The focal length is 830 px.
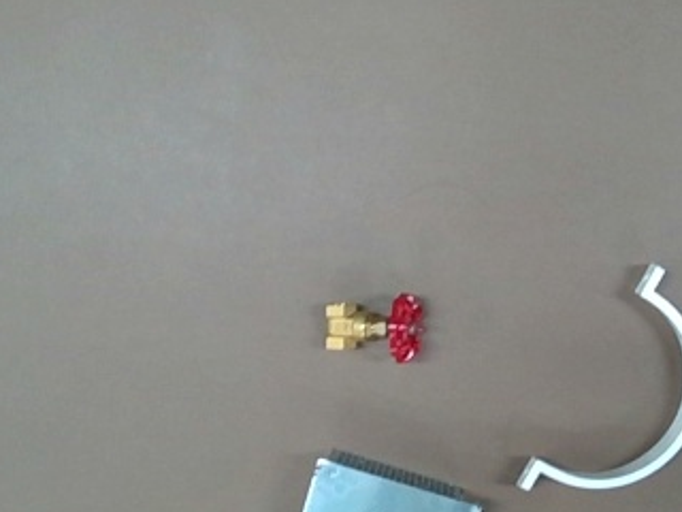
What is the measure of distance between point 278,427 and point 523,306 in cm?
21.7

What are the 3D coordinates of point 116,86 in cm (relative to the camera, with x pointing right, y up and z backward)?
(-16.9, 12.7, -66.7)

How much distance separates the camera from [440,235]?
638 mm

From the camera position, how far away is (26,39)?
675mm

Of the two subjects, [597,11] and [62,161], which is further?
[62,161]

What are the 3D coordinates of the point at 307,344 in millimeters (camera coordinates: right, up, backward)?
(-25, -71, -654)

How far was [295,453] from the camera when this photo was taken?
0.66 m

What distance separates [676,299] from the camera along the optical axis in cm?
61.6

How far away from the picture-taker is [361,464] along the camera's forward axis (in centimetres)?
64.0

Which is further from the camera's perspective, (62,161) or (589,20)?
(62,161)

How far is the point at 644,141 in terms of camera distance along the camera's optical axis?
2.022 ft

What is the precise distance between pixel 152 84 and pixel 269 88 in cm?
9.0

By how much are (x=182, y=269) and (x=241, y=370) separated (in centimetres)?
9.1

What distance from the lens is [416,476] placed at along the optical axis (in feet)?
2.11

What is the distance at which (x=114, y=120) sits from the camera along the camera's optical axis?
26.33 inches

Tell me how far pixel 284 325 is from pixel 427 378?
4.71 inches

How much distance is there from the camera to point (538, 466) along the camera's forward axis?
609mm

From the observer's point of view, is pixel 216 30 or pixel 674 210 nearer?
pixel 674 210

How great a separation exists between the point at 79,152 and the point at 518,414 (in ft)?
1.31

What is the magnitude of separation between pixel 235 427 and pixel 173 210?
178 mm

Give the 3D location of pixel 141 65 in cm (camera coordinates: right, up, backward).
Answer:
(-14.9, 14.3, -66.4)
